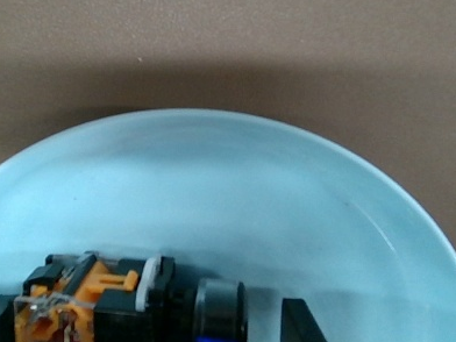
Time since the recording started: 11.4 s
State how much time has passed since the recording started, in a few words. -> 11.4 seconds
which way to nudge the arm for the point at (84,330), left or right
Tell me briefly. -> The answer is left.
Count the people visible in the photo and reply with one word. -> Zero
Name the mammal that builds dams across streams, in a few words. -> The beaver
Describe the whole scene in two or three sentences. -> A light blue, rounded dish sits on a plain brown surface. At the bottom left is a small mechanical-looking object with orange, black and clear parts, and a dark wedge shape pokes in at the bottom edge.
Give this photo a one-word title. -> Dish
